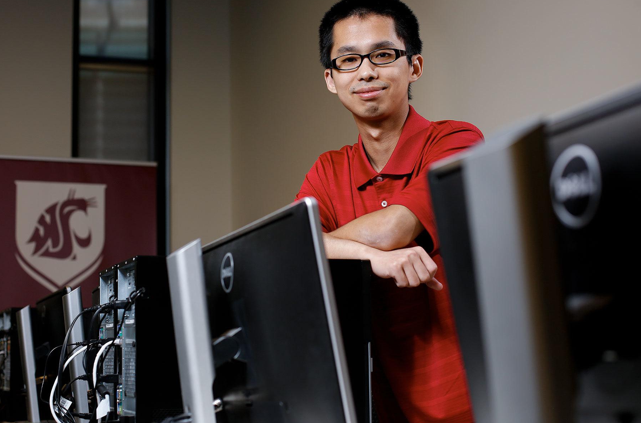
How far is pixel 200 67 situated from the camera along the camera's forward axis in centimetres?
580

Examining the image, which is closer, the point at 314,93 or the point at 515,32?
the point at 515,32

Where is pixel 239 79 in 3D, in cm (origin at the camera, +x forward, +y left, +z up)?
(569, 65, 105)

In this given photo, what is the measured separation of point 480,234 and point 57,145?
5.23m

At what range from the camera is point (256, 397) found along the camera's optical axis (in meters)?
1.02

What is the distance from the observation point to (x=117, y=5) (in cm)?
584

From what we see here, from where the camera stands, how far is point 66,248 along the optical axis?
184 inches

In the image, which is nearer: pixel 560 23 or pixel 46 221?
pixel 560 23

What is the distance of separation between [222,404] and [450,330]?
1.41ft

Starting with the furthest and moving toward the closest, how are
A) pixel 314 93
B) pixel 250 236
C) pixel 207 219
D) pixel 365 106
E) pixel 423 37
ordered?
pixel 207 219 → pixel 314 93 → pixel 423 37 → pixel 365 106 → pixel 250 236

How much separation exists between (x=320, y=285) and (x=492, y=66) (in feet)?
6.69

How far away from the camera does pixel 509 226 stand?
539 mm

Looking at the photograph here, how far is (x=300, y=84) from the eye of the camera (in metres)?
4.44

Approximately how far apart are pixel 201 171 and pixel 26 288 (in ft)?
5.60

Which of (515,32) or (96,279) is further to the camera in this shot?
(96,279)

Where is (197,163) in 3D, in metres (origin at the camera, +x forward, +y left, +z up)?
(5.70, 0.99, 0.39)

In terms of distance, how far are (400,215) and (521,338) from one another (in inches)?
29.6

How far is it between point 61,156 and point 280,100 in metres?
1.79

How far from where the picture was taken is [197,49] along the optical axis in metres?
5.80

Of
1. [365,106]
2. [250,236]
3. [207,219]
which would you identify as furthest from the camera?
[207,219]

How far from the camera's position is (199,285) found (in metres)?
1.05

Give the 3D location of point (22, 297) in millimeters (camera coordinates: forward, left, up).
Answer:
(4493, 1900, -548)

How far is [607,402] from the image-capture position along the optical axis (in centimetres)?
55
